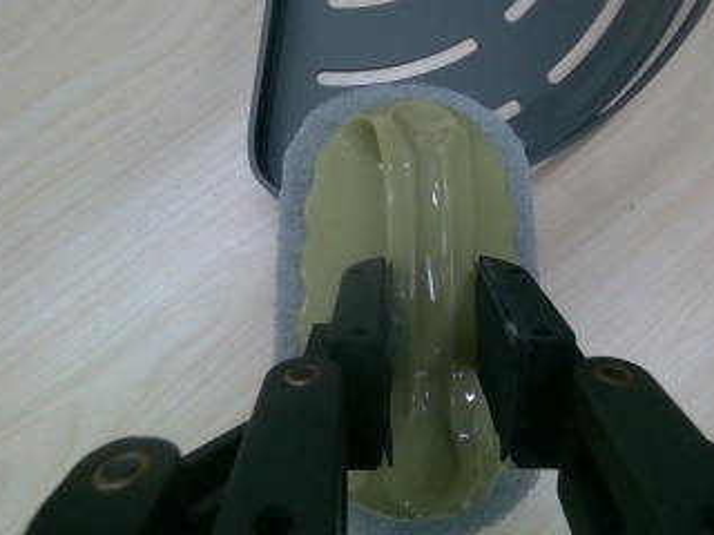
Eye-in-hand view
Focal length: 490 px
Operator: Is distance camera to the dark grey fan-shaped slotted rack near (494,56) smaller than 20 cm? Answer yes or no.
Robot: no
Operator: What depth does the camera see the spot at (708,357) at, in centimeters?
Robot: approx. 26.9 cm
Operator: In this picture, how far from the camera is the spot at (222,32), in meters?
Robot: approx. 0.246 m
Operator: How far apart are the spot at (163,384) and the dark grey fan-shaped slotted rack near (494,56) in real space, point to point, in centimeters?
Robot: approx. 24.3 cm
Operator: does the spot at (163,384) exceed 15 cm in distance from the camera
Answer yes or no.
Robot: yes
